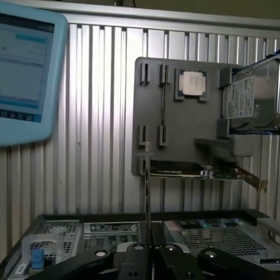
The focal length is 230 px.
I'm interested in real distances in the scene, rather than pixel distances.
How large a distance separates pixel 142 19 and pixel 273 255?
435 mm

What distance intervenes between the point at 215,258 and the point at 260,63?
0.34 m

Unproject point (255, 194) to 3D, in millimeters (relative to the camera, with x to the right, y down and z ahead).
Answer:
(234, 110, 472)

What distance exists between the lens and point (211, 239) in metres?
0.36

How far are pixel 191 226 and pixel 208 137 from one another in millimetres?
167

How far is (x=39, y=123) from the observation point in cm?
36.4

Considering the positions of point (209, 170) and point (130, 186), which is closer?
point (209, 170)

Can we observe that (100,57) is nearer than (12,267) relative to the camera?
No

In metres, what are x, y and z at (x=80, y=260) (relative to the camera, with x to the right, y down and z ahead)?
(-0.025, 0.050, 0.093)

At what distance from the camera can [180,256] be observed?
98 mm

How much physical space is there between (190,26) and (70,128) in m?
0.30

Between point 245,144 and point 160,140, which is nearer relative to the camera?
point 245,144

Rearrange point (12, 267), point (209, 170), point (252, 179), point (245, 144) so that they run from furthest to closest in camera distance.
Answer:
1. point (209, 170)
2. point (252, 179)
3. point (245, 144)
4. point (12, 267)

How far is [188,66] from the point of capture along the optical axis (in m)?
0.43

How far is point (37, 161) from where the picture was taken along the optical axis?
0.40 metres

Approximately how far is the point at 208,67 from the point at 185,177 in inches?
8.62

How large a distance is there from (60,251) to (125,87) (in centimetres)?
28.6

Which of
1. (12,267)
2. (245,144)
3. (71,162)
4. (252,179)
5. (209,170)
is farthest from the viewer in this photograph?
(71,162)

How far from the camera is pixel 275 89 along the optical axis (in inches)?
12.62

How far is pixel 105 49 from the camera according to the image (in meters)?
0.41

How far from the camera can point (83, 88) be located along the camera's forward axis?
0.41 m

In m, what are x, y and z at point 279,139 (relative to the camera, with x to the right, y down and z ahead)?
(0.285, -0.001, 0.478)

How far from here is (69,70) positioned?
0.41 meters
